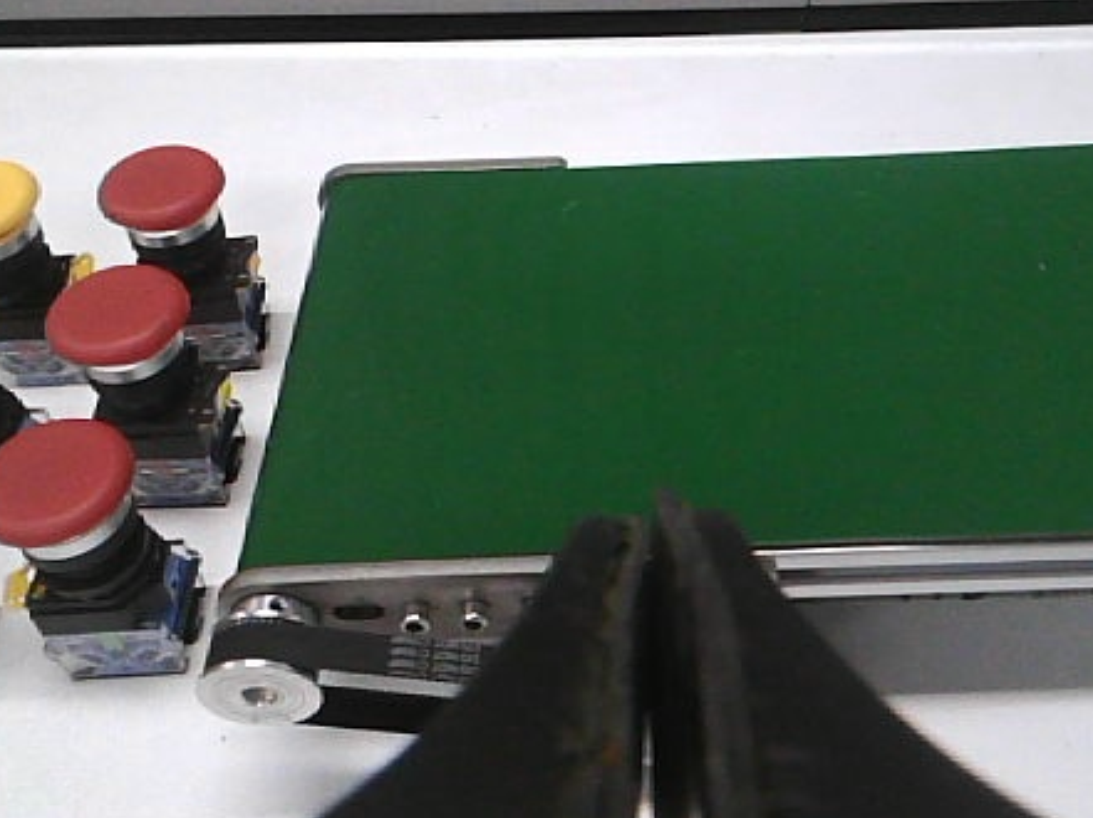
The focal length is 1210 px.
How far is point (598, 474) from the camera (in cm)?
30.7
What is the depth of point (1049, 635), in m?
0.351
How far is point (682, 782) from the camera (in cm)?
9.8
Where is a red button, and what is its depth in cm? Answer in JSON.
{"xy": [159, 189], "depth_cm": 38.4}
